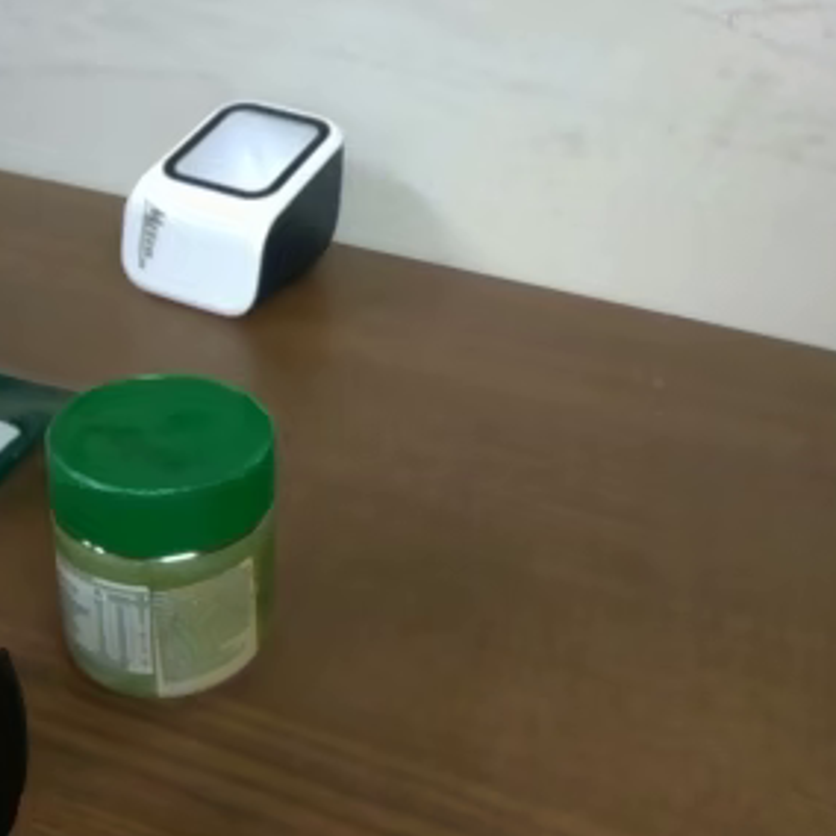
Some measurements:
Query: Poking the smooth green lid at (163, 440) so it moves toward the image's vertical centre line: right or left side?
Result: left
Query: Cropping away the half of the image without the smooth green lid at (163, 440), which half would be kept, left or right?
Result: left
